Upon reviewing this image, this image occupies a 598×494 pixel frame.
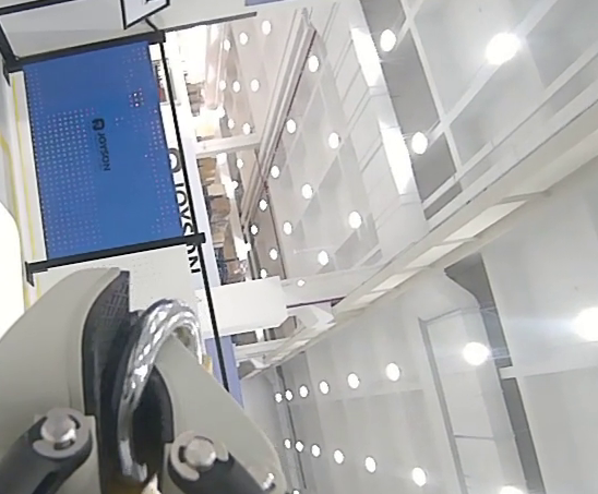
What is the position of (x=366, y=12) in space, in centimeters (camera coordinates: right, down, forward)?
(83.9, -313.8, 799.6)

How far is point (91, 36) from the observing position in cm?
350.0

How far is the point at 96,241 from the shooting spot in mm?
3182

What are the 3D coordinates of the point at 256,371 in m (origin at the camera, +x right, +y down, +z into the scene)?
(-0.701, 2.229, 9.473)

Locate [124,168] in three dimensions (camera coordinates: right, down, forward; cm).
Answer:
(-110.2, -52.8, 333.5)

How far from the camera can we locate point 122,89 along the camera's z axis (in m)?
3.488

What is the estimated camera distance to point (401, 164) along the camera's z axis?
788.7 cm

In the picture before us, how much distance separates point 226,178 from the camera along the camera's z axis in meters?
9.078

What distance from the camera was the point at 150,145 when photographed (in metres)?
3.419

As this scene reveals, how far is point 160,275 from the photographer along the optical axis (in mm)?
3196

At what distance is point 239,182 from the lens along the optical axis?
9.155 meters

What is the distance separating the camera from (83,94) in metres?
3.414
